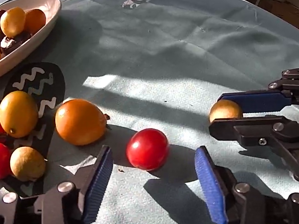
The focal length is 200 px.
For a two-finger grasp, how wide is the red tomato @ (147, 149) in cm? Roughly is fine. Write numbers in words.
Three centimetres
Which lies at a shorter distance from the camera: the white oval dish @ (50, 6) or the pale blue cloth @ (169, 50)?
The pale blue cloth
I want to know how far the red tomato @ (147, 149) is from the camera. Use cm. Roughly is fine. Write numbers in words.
Thirteen centimetres
